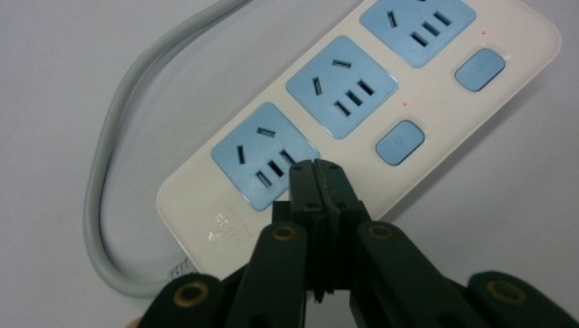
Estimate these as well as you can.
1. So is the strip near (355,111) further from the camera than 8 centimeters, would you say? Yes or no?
yes
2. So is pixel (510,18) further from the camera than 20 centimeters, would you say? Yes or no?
no
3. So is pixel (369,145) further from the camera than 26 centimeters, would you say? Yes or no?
no
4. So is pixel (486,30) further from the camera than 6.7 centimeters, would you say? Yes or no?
yes
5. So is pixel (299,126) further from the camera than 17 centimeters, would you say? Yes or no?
no
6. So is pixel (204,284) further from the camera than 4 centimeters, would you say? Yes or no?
yes
